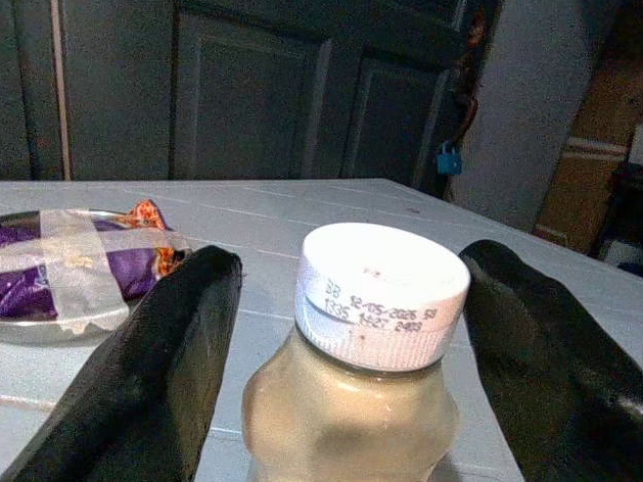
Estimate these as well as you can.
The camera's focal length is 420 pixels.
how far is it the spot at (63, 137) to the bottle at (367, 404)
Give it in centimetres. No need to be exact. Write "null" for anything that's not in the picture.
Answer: 57 centimeters
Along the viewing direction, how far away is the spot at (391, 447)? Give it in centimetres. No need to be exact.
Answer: 8 centimeters
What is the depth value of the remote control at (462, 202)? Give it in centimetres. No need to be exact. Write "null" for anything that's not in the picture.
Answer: null
